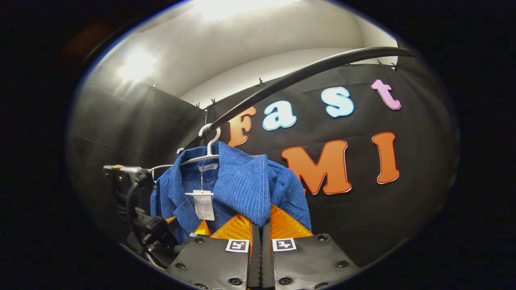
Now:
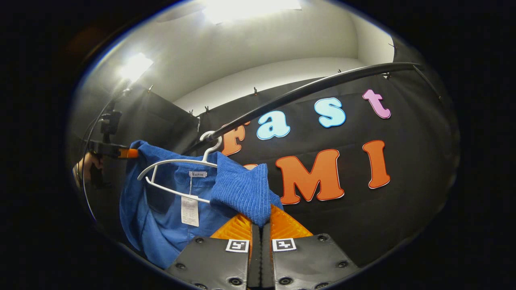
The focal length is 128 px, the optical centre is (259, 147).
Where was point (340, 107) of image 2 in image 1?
[348, 96]
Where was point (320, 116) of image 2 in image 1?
[327, 105]
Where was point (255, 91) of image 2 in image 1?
[261, 81]
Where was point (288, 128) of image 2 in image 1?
[294, 118]
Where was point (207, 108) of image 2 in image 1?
[213, 101]
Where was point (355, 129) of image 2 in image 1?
[364, 120]
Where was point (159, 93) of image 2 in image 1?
[164, 89]
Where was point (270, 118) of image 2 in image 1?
[276, 108]
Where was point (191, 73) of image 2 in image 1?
[196, 67]
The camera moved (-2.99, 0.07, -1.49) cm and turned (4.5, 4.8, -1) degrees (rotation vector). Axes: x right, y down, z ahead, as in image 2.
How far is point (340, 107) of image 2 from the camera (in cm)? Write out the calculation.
Same point in image 1: (348, 96)
Lens distortion: too large to triangulate
Depth by eye ~ 68.9 cm
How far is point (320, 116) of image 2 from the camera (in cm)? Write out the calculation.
Same point in image 1: (327, 105)
Lens distortion: too large to triangulate
Depth by eye ~ 73.4 cm
